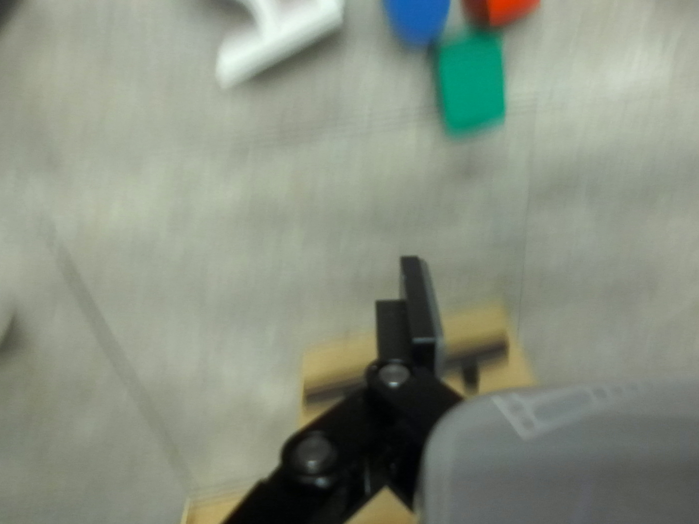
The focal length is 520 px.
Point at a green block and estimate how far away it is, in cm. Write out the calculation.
Location: (470, 64)
Edges: (467, 35), (474, 130)
Size in the image = √((474 − 467)² + (130 − 35)²) = 95 px
Physical size ≈ 4.7 cm
Depth = focal length × physical size ÷ size in the image = 520 × 4.7 ÷ 95 = 25.7 cm
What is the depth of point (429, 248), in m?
0.36
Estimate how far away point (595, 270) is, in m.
0.39
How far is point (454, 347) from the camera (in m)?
0.36
